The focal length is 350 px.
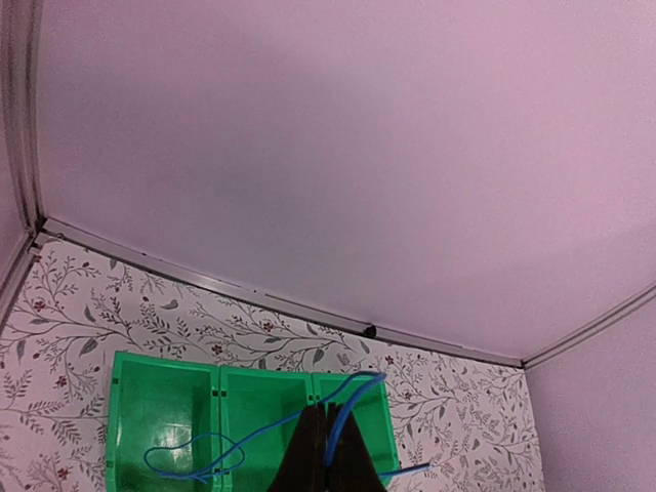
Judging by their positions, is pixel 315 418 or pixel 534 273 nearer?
pixel 315 418

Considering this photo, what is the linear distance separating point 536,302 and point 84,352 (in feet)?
2.55

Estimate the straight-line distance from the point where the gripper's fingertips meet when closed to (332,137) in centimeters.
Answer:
30.2

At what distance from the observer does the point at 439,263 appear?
0.51 meters

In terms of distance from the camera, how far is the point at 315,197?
0.41 m

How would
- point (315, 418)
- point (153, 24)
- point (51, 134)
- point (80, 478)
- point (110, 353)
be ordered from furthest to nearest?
1. point (110, 353)
2. point (51, 134)
3. point (80, 478)
4. point (153, 24)
5. point (315, 418)

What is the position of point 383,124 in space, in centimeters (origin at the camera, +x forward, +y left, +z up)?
(33.6, -6.0, 11.8)

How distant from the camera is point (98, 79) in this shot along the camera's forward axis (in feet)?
0.92

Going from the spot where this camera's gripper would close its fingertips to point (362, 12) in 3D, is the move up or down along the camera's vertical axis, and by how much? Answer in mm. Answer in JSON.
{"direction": "up", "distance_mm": 244}

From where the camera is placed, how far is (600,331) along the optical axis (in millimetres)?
693

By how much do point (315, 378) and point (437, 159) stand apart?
1.005 ft

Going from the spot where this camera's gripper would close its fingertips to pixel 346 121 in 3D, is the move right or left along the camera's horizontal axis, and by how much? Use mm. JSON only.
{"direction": "right", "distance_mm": 22}

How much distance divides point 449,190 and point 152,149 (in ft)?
1.15

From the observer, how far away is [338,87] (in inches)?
12.08

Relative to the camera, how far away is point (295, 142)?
13.95 inches

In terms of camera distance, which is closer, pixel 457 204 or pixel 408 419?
pixel 457 204

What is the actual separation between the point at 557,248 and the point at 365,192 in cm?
34.5

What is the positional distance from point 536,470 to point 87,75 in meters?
1.11

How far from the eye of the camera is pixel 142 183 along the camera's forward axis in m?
0.39

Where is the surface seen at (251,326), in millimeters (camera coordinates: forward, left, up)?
(513, 111, -129)

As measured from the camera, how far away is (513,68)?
0.28 meters

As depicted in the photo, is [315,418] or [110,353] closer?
[315,418]

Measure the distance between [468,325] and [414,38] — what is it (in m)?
0.58

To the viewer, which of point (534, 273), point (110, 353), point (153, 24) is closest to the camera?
point (153, 24)

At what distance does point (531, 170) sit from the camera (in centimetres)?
37.1

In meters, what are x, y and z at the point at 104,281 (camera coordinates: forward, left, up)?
(0.425, 0.312, -0.056)

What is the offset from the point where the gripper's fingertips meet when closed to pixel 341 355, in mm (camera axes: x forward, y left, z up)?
(470, -28, -139)
